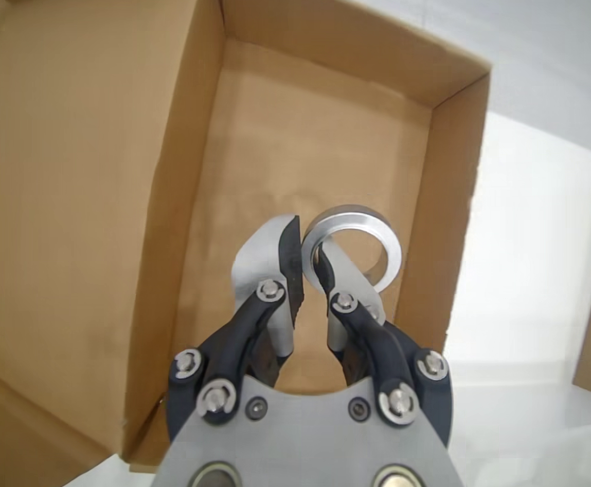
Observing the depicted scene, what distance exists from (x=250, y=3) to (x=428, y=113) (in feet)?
0.60

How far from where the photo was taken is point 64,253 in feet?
0.49

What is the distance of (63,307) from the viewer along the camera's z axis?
0.481 feet

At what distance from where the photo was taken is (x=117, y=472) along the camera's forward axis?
8.50 inches

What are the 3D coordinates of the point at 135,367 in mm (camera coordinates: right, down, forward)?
(-102, 79, 153)

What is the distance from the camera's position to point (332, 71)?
0.21m

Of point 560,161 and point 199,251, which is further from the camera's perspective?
point 560,161

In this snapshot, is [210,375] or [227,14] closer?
[210,375]

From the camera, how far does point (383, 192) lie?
0.767 ft

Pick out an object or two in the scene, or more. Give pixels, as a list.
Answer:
- metal ring (355,220)

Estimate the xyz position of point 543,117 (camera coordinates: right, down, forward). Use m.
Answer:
(0.311, -0.158, 0.275)

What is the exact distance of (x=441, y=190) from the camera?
21.4cm

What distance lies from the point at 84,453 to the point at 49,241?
134mm

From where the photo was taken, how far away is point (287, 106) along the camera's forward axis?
0.21m

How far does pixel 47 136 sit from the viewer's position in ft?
0.51

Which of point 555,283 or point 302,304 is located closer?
point 302,304

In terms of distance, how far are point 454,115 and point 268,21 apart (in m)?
0.17

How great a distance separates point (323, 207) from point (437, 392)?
176 millimetres
